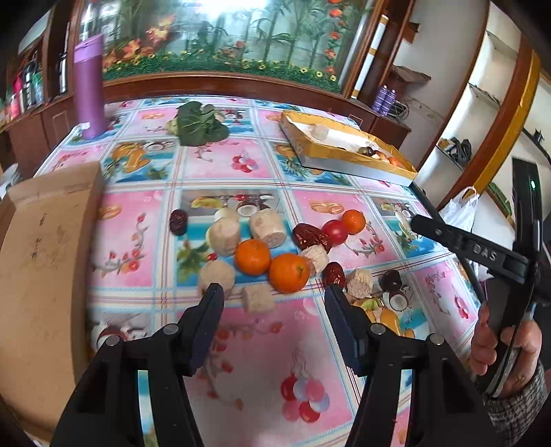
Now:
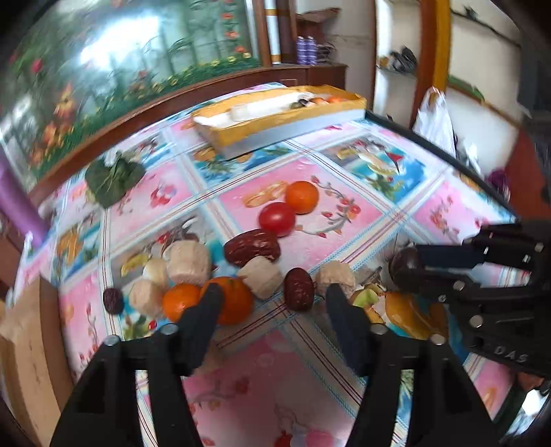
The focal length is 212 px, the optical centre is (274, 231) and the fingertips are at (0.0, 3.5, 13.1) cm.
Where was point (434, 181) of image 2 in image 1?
[438, 257]
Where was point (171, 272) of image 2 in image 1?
[265, 229]
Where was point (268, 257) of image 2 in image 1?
[325, 248]
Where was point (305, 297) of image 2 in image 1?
[338, 285]
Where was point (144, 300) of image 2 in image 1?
[228, 237]
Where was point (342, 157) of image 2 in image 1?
[384, 209]
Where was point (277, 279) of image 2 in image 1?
[328, 265]
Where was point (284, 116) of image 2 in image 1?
[358, 157]
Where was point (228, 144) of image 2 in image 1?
[312, 156]
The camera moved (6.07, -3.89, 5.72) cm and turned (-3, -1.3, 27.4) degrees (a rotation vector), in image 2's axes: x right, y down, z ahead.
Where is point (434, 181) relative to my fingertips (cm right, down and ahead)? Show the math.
Same point in image 1: (438, 257)
Lens distortion: too large to triangulate
Depth ≈ 21.8 cm
Right of the camera ≈ 21.4 cm
Down from the camera ≈ -6.7 cm
From the fingertips = (right, down, depth) - fingertips = (21.4, -6.7, 21.8) - (0.0, 3.5, 13.1) = (21.4, -10.2, 8.7) cm
Between the fingers? no
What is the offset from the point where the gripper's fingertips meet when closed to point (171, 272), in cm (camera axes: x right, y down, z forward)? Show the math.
Same point in image 1: (265, 229)
Lens distortion: too large to triangulate
Depth ≈ 14.1 cm
Right of the camera ≈ -7.6 cm
Down from the camera ≈ 3.0 cm
From the fingertips = (right, down, depth) - fingertips = (-7.6, 3.0, 14.1) - (0.0, 3.5, 13.1) = (-7.6, -0.5, 1.0) cm
Between the fingers? no
